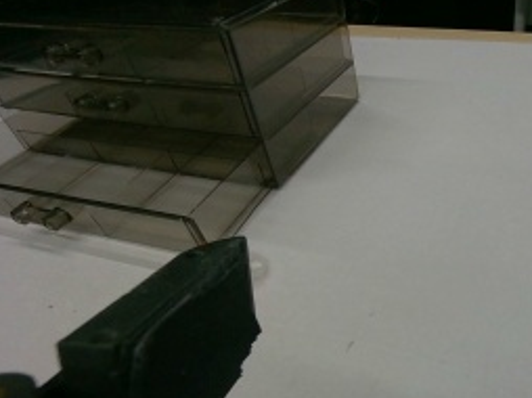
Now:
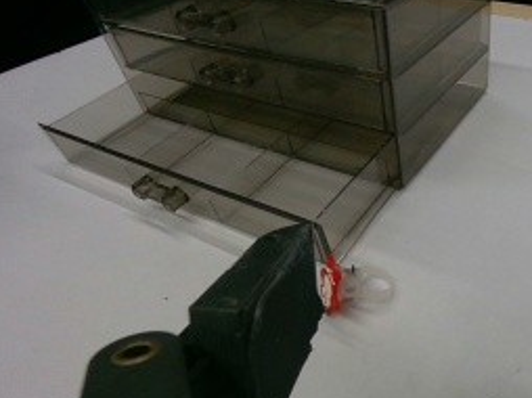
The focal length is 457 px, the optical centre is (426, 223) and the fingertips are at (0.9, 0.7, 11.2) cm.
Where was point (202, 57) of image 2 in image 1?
[79, 89]
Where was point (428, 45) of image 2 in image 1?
[282, 60]
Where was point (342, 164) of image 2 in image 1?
[222, 173]
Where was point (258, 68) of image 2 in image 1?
[133, 94]
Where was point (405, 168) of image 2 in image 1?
[278, 170]
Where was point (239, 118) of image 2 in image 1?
[122, 143]
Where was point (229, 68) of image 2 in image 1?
[104, 96]
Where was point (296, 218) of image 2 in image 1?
[170, 216]
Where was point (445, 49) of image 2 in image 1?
[305, 64]
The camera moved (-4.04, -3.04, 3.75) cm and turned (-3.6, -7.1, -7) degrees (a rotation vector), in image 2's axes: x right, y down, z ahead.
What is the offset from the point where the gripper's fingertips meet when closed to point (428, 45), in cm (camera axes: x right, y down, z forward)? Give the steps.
Match in image 1: (282, 60)
Lens distortion: small
Without the rotation = (282, 60) rotated by (3.6, 7.1, 7) degrees = (362, 19)
Shift in x = 362 − 428 = -66 px
Pixels from centre = 362 − 426 = -64 px
Depth = (focal length × move right − pixels from centre × move ahead) ÷ shift = (457 × (-4.04) − (-64) × 3.75) ÷ (-66) = (-1846.28 − (-240)) ÷ (-66) = -1606.28 ÷ (-66) = 24.3 cm
Right of the camera = (x − centre x) × depth ÷ focal length = (428 − 426) × 24.3 ÷ 457 = 0.1 cm
Down from the camera = (y − centre y) × depth ÷ focal length = (45 − 223) × 24.3 ÷ 457 = -9.5 cm
From the fingertips = (right, down, depth) − fingertips = (0.1, -9.5, 24.3) − (0.9, 0.7, 11.2) = (-0.8, -10.2, 13.1) cm
Would closing now pinch that exact spot? no
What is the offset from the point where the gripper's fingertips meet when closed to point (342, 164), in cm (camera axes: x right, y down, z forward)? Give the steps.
Match in image 1: (222, 173)
Lens distortion: small
Without the rotation = (222, 173) rotated by (3.6, 7.1, 7) degrees = (294, 126)
Shift in x = 294 − 342 = -48 px
Pixels from centre = 294 − 426 = -132 px
Depth = (focal length × move right − pixels from centre × move ahead) ÷ shift = (457 × (-4.04) − (-132) × 3.75) ÷ (-48) = (-1846.28 − (-495)) ÷ (-48) = -1351.28 ÷ (-48) = 28.2 cm
Right of the camera = (x − centre x) × depth ÷ focal length = (342 − 426) × 28.2 ÷ 457 = -5.2 cm
Down from the camera = (y − centre y) × depth ÷ focal length = (164 − 223) × 28.2 ÷ 457 = -3.6 cm
From the fingertips = (right, down, depth) − fingertips = (-5.2, -3.6, 28.2) − (0.9, 0.7, 11.2) = (-6.1, -4.3, 17.0) cm
Would closing now pinch that exact spot? no
